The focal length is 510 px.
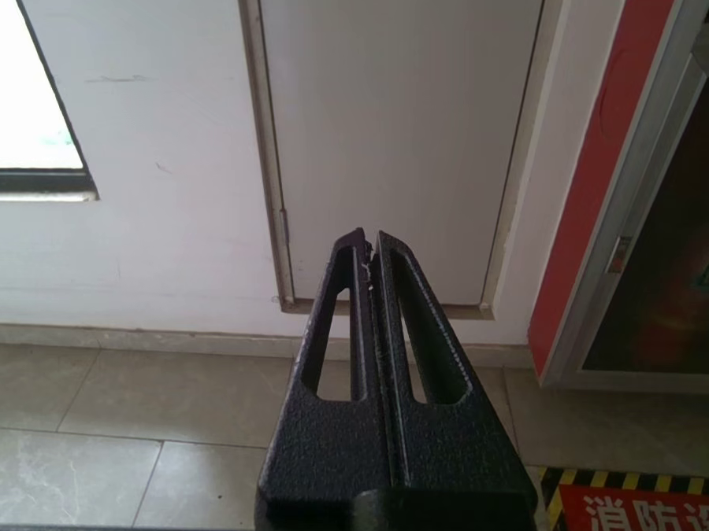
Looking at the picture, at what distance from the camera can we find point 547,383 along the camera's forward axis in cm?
122.9

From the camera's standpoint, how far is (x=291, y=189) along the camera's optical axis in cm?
118.1

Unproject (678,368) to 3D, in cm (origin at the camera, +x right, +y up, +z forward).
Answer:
(72.2, -23.1, 119.1)

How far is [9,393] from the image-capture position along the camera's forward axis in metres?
1.388

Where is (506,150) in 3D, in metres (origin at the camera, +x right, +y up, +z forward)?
(0.314, 0.240, 1.092)

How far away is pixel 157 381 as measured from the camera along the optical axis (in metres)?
1.423

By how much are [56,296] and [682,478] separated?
1.661 meters

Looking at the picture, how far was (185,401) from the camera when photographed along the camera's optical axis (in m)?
1.377

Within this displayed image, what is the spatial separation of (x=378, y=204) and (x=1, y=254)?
100.5 cm

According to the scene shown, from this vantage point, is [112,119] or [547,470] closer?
[112,119]

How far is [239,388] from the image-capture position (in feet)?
4.636

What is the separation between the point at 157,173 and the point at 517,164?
782 mm

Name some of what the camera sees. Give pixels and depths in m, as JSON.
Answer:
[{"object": "hazard-striped fire-equipment marking", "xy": [678, 509], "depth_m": 1.182}]

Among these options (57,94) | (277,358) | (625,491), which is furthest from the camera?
(277,358)

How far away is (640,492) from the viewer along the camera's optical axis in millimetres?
1207

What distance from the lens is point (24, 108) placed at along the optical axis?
1.110m

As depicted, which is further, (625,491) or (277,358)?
(277,358)

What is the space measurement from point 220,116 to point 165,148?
0.498 ft
